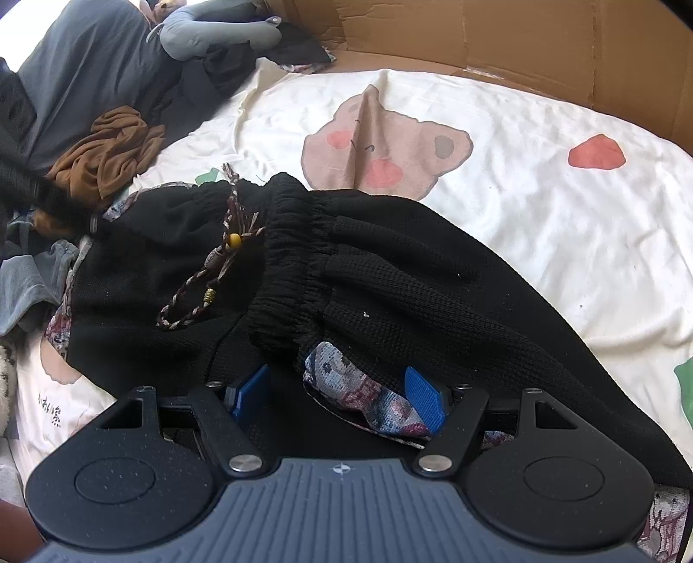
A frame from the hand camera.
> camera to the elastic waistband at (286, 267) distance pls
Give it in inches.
Maybe 6.6 in.
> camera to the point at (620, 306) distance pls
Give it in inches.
Maybe 6.3 in.
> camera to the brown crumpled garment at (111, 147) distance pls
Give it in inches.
Maybe 15.9 in.
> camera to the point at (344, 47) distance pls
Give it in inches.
Maybe 21.2 in.
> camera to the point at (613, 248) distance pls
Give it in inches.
Maybe 7.1 in.
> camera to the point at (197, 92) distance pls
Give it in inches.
Maybe 16.8 in.
